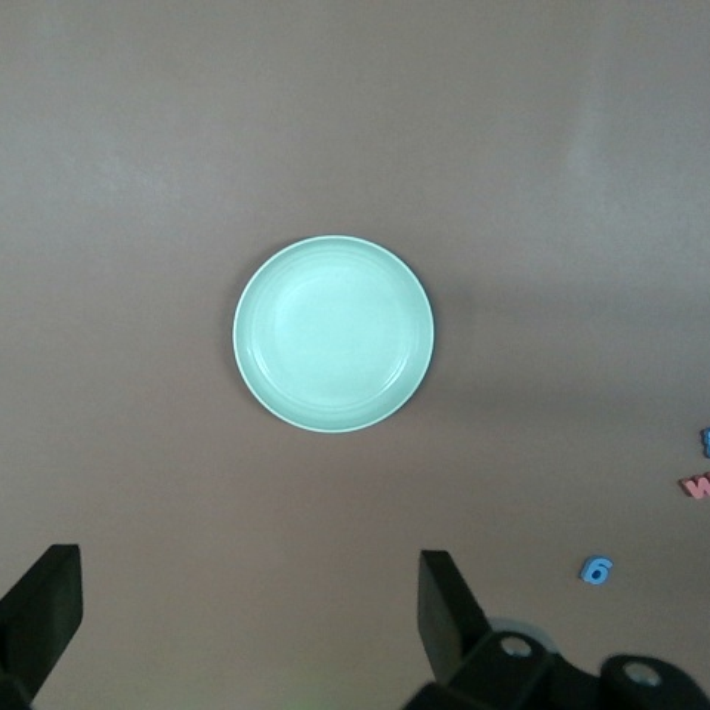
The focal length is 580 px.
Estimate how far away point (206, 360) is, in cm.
60.7
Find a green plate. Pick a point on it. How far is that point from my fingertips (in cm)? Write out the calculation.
Where the fingertips would meet: pixel (251, 577), depth ≈ 16.4 cm
Green plate: pixel (333, 324), depth ≈ 59.2 cm
Forward = object depth - fingertip depth = 59.2 - 16.4 = 42.8 cm
Right of the fingertips ≈ 5.8 cm
Down from the fingertips ≈ -10.0 cm
Total distance = √(forward² + right² + down²) = √(42.8² + 5.8² + (-10.0)²) = 44.3 cm
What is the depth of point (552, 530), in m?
0.64
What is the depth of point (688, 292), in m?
0.58
